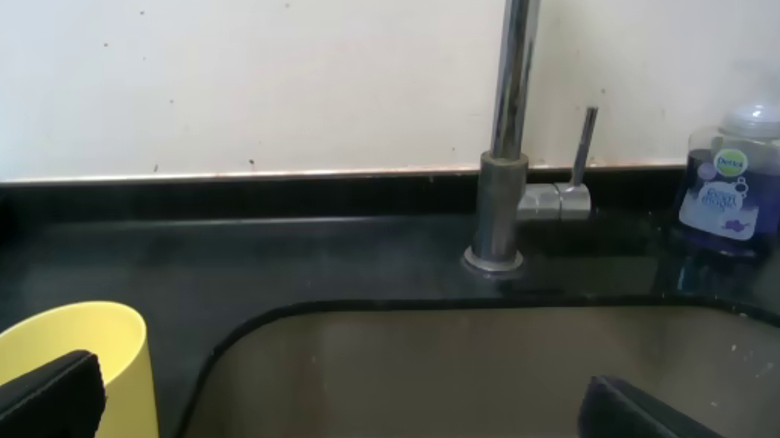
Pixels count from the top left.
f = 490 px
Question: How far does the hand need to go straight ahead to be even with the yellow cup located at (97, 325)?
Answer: ~5.1 in

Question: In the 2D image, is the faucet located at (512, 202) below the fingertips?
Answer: no

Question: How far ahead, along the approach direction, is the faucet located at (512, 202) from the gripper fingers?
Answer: ~11.0 in

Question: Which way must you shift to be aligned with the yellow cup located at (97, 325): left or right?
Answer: left

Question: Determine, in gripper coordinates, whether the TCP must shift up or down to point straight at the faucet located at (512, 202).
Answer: down

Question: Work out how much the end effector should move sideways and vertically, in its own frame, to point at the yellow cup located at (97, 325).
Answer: 5.2 in to the left, then 3.8 in down

